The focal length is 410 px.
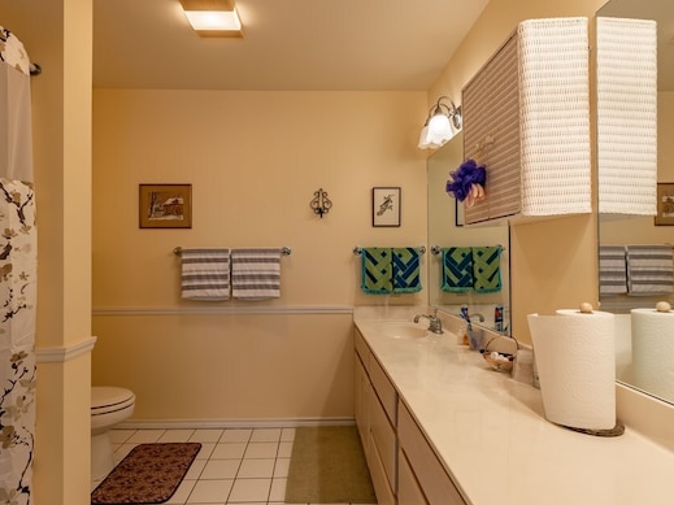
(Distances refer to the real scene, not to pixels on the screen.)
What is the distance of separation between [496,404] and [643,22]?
3.78ft

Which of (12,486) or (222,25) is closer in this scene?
(12,486)

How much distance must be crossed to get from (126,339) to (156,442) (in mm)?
749

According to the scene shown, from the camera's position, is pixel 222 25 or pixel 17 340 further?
pixel 222 25

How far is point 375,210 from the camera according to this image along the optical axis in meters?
3.07

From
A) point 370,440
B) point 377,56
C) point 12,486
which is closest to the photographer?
point 12,486

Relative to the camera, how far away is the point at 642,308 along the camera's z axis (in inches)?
44.0

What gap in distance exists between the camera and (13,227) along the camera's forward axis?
1390 mm

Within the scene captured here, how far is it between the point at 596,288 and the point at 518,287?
0.53 m

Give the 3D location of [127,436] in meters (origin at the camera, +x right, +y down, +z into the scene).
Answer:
(-1.48, 1.30, 2.84)

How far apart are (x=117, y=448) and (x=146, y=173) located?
1.91 meters

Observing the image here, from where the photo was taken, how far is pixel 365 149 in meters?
3.08

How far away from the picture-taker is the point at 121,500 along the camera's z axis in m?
2.08

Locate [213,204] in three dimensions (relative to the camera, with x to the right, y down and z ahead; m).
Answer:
(-0.91, -0.35, 3.00)

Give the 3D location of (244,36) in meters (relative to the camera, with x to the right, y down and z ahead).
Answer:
(-0.53, -1.23, 2.33)

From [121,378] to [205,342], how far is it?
666mm

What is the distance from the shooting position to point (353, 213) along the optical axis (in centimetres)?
307

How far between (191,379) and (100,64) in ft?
7.31

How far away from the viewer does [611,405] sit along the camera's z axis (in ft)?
3.66

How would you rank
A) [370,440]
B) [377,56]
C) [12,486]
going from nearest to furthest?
[12,486] → [370,440] → [377,56]

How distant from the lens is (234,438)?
112 inches

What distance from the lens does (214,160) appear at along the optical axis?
301cm
